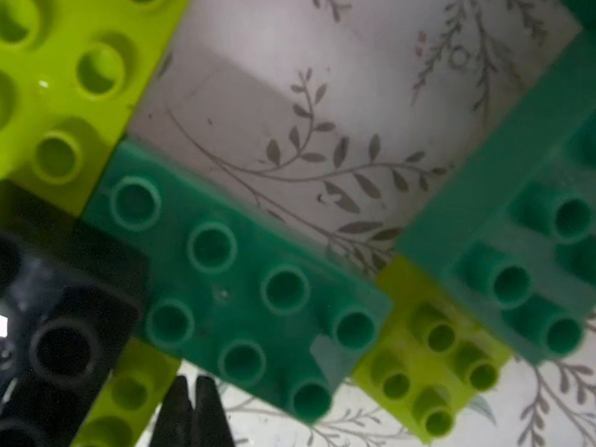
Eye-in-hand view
[request] Which is the closer of the two, the point at (323, 434) or the point at (387, 336)?
[reply] The point at (387, 336).
[request] How far is the point at (383, 258) from where the picture was taken, in meters?
[reply] 0.136 m.
[request] Check which of the point at (6, 17) and the point at (592, 176) is farther from the camera.
[reply] The point at (592, 176).
[request] How far into the scene is the point at (22, 166), counting from the camera, in meters?
[reply] 0.072 m.
[request] At what distance from the camera does the point at (324, 390) appear, in meters?
[reply] 0.105 m.
[request] If I drew a straight line from the point at (323, 434) to the point at (324, 390), how long would it be, in meters?
[reply] 0.051 m.
